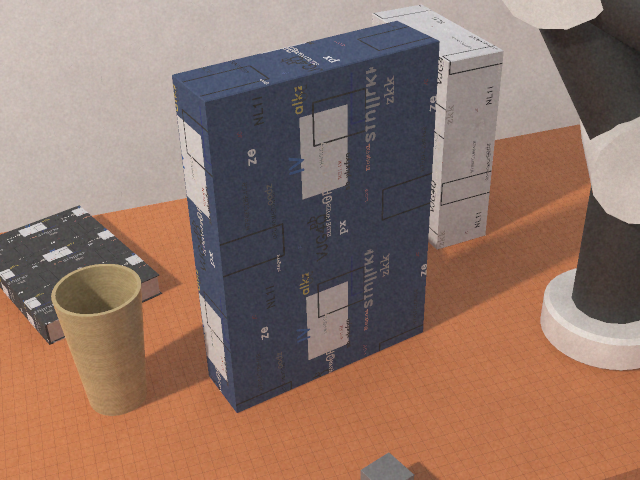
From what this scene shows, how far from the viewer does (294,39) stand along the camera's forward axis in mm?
1106

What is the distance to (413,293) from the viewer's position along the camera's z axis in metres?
0.758

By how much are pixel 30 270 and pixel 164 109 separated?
328 millimetres

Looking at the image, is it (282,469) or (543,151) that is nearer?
(282,469)

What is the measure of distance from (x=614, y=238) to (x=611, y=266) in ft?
0.089

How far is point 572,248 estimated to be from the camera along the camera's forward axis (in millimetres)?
901

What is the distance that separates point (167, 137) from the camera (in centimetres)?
111.8

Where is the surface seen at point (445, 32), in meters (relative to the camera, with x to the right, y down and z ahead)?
(0.124, -0.204, 0.851)

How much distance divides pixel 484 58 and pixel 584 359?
0.945ft

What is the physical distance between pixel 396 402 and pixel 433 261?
210mm

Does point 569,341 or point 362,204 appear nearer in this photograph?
point 362,204

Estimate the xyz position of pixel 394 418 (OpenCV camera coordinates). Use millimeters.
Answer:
(61, 145, 703)

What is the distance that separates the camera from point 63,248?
2.884 feet

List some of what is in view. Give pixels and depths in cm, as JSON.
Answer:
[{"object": "cup", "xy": [105, 334], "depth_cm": 65.5}]

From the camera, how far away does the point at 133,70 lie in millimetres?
1057

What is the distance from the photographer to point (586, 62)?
62.3cm

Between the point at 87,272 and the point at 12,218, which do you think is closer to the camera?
the point at 87,272

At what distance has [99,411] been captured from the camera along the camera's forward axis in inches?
28.05
